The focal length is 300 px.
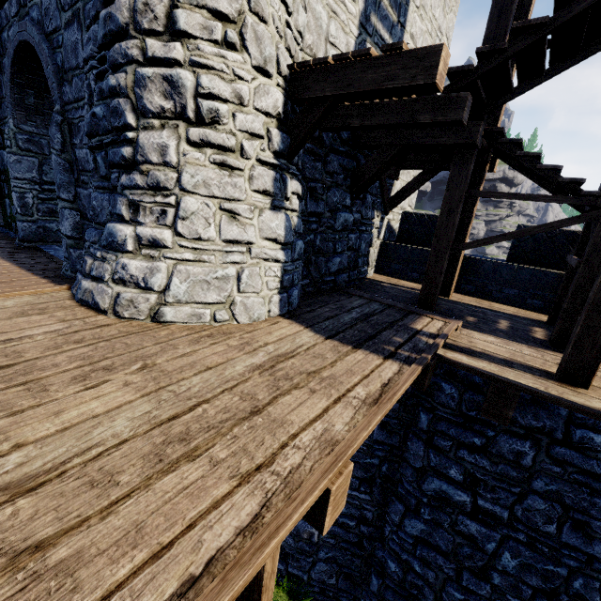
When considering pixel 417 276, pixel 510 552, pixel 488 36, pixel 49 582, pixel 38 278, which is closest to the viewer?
pixel 49 582

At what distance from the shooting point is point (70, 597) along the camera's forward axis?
130 cm

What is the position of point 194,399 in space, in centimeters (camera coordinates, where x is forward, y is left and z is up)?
(264, 93, -87)

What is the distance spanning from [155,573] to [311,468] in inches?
40.3

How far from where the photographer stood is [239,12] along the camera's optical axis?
3404mm

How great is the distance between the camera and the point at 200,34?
3324 mm

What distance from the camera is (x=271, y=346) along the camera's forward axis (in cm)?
376

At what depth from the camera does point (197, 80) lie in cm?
340

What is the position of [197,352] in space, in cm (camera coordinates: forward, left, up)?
(341, 117, -59)

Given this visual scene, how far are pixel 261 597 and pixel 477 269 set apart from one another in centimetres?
813

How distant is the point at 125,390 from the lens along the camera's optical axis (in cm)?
264

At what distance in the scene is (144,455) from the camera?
2025 mm

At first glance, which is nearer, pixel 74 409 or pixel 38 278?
pixel 74 409

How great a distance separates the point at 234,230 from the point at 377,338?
2.53 metres

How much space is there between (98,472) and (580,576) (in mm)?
5778

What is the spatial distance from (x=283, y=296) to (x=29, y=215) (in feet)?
24.2

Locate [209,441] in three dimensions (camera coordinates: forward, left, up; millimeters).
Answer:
(2240, 676, -1054)

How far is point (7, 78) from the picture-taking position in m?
6.56

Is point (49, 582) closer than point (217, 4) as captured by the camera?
Yes

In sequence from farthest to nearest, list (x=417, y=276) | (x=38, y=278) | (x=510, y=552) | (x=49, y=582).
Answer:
(x=417, y=276)
(x=38, y=278)
(x=510, y=552)
(x=49, y=582)

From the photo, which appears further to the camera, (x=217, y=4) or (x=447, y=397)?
(x=447, y=397)

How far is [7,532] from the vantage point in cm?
150

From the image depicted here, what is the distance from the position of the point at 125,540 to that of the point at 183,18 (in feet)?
15.1
